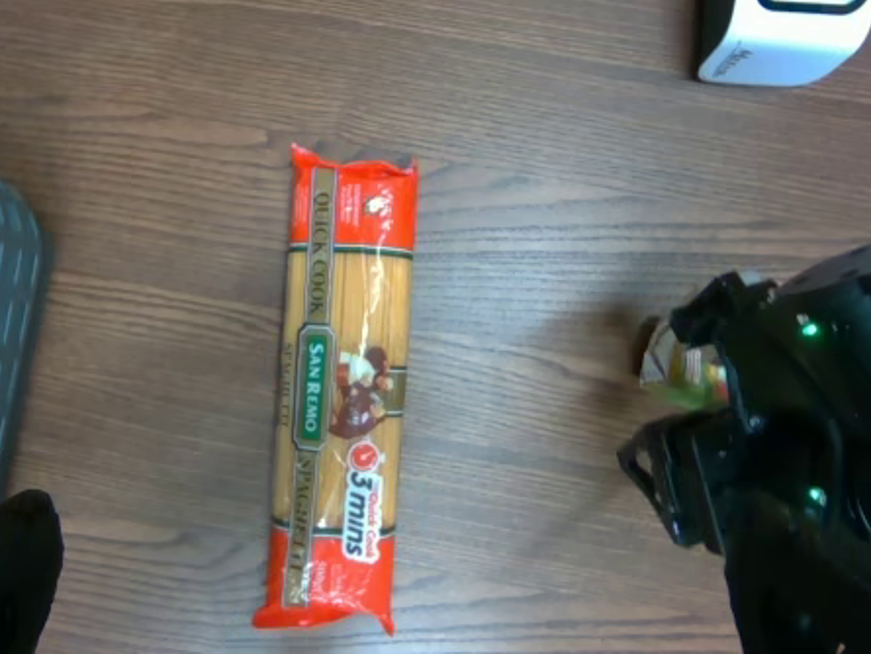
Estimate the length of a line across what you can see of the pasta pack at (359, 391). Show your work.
Actual size ≈ 8.1 cm
Endpoints: (280, 387), (403, 394)
Size in pixels = √((403 - 280)² + (394 - 387)²) = 123 px
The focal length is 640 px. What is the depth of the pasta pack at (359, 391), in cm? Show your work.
Depth = focal length · actual size / size in pixels = 640 · 8.1 / 123 = 42.1 cm
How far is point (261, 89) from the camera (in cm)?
44.9
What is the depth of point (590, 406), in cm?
44.4
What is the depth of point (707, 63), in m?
0.435
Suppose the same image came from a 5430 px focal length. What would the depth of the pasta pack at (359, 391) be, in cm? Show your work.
Depth = focal length · actual size / size in pixels = 5430 · 8.1 / 123 = 357.6 cm
